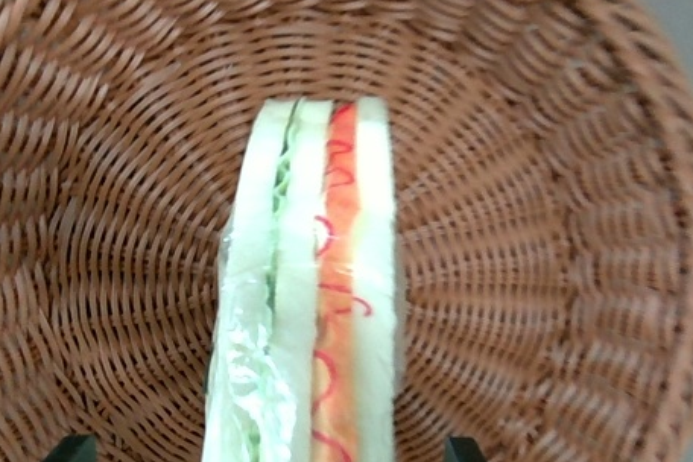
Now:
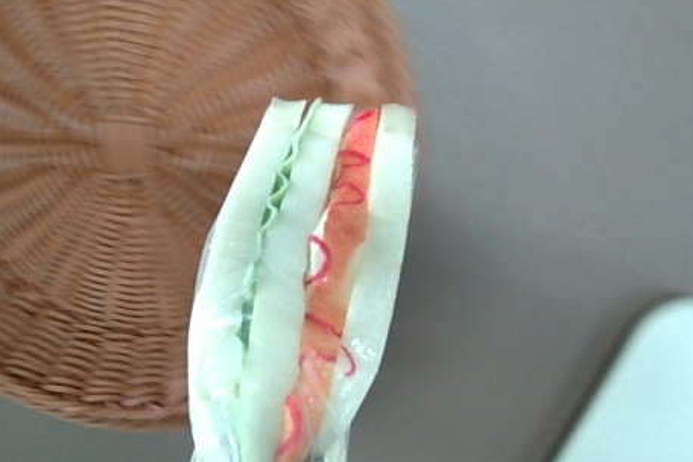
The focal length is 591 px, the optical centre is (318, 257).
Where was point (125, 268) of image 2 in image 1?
hidden
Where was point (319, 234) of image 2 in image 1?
moved
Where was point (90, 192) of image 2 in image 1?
hidden
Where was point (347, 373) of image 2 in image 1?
moved
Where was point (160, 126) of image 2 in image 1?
hidden
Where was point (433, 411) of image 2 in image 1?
out of view
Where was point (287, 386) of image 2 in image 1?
moved
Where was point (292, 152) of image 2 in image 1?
moved
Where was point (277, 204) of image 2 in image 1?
moved
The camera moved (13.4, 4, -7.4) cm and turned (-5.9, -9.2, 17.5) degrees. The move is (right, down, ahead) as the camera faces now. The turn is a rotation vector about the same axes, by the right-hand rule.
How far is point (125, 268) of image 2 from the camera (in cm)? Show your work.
Same point in image 1: hidden, so can't triangulate
Estimated depth ≈ 33.3 cm
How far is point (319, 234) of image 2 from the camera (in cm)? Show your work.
Same point in image 1: it moved, so can't triangulate
Estimated depth ≈ 15.8 cm
